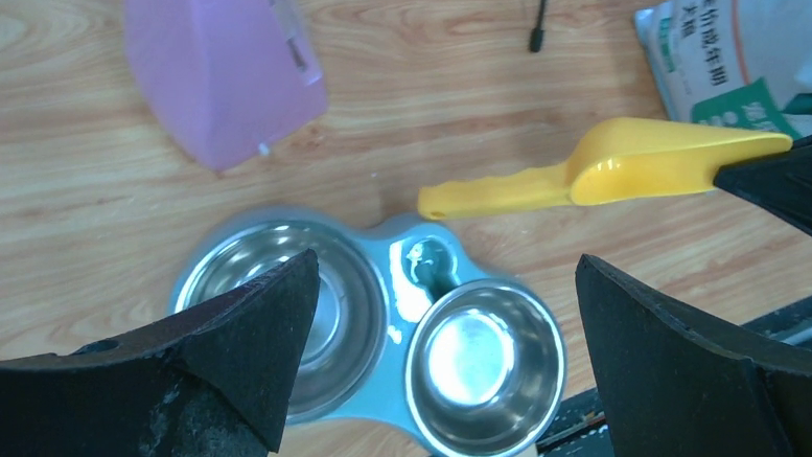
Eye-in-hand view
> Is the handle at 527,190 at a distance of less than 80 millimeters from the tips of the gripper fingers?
No
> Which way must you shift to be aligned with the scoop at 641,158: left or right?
Going by the photo, right.
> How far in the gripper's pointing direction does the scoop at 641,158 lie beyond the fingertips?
That'd be 104 millimeters.
